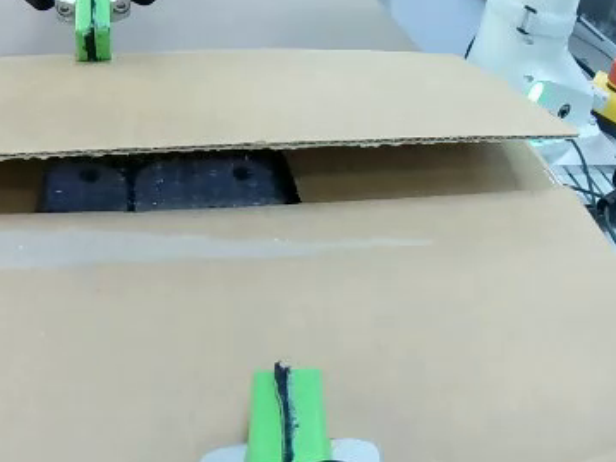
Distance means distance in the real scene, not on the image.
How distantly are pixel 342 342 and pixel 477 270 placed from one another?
61mm

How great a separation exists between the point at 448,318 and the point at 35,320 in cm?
12.5

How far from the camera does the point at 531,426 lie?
16.7 centimetres

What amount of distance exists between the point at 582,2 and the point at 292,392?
396.2 cm

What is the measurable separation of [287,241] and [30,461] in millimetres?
109

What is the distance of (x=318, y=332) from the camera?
0.590ft

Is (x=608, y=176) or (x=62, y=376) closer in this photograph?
(x=62, y=376)

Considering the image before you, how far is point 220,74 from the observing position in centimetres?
27.3

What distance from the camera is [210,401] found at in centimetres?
15.7

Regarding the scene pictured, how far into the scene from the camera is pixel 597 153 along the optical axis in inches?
29.94

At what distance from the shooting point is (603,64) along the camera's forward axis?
114.94 inches

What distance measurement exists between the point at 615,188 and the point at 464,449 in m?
0.640

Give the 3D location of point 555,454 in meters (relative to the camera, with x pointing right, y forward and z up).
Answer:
(0.072, 0.162, -0.063)

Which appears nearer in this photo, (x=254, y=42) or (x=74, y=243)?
(x=74, y=243)

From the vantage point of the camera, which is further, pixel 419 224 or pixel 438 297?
pixel 419 224

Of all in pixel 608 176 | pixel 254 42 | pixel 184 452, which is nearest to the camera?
pixel 184 452

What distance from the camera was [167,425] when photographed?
5.87 inches

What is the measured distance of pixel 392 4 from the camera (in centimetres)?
196.1

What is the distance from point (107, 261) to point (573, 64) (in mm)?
718

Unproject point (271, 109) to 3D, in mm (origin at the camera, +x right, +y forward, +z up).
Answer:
(-14, 242, 48)

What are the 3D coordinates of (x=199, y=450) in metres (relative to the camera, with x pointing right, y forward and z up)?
(-0.026, 0.145, -0.054)

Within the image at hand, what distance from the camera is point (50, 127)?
0.208 m

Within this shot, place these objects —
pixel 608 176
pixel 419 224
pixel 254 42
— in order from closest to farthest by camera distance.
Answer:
pixel 419 224
pixel 254 42
pixel 608 176
